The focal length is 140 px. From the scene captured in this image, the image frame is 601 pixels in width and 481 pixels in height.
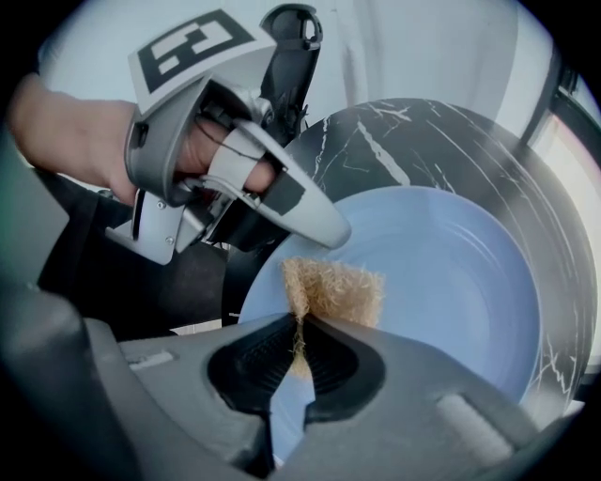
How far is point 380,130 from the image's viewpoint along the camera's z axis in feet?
0.608

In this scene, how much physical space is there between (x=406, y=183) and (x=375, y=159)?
0.056 metres

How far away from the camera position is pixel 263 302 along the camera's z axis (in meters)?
0.107

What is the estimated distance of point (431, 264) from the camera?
0.304 feet

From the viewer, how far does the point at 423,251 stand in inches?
3.88

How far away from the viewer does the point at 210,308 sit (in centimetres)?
30.3

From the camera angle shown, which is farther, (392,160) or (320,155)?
(320,155)

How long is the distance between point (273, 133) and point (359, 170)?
1.847 ft

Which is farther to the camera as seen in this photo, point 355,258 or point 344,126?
point 344,126

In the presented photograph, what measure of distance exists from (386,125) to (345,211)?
0.228 meters

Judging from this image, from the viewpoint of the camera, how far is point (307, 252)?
12.0 cm

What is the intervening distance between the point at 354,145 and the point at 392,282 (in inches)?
7.86

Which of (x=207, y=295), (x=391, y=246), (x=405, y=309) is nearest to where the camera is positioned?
(x=405, y=309)

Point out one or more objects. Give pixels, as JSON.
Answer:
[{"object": "tan sponge", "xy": [333, 287]}]

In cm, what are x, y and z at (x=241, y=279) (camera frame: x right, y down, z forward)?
(-6.6, 4.3, 14.9)

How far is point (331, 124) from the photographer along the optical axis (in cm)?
23.2

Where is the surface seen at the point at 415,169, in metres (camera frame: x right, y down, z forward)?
(0.142, -0.090, 0.137)

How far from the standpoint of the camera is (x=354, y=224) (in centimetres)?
11.5
